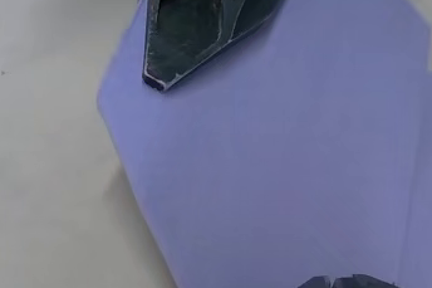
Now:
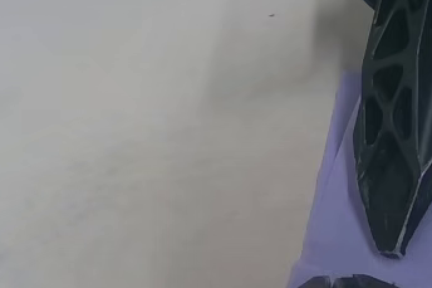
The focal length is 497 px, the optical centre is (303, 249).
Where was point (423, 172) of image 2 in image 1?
moved
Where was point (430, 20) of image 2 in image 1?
moved
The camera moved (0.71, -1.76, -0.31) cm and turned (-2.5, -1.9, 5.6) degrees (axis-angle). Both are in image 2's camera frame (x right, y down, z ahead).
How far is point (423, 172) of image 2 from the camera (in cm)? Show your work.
Match in image 1: it moved, so can't triangulate
Depth by eye ≈ 10.2 cm
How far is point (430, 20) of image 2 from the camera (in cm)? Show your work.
Match in image 1: it moved, so can't triangulate
Depth by eye ≈ 10.5 cm
